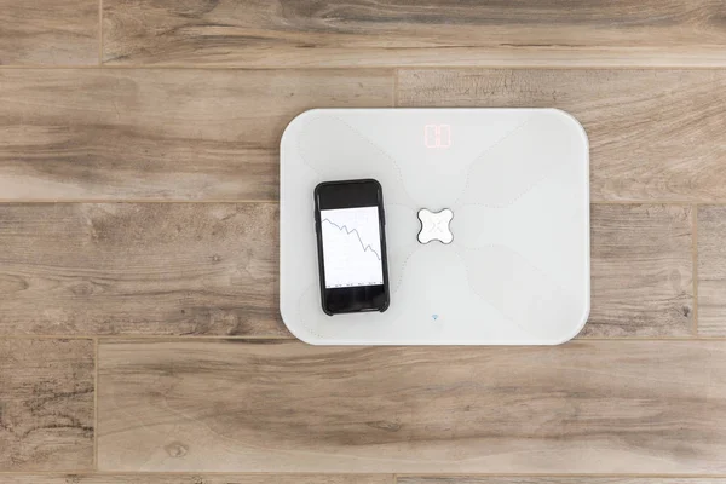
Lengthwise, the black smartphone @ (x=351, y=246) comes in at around 13.9 cm.
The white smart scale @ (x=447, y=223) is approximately 33.2 cm in width.
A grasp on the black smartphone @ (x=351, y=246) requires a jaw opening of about 7.1 cm.
